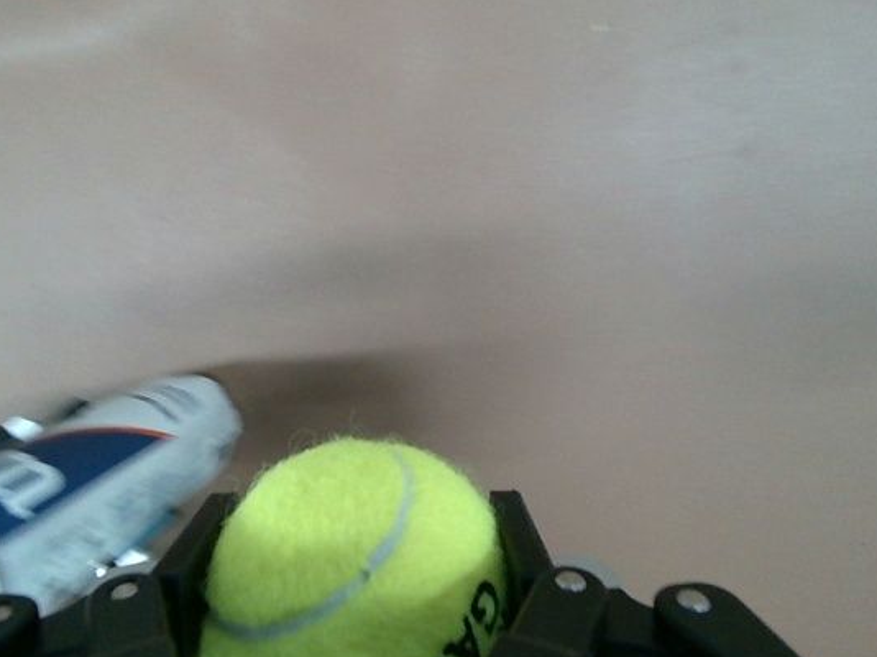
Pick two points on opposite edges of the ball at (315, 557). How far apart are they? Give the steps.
Real size ≈ 5.3 cm
Opposite edges: (212, 557), (501, 557)
Size in pixels = 501 - 212 = 289 px
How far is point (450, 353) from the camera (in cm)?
41.3
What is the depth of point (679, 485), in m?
0.40
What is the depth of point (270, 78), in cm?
40.8
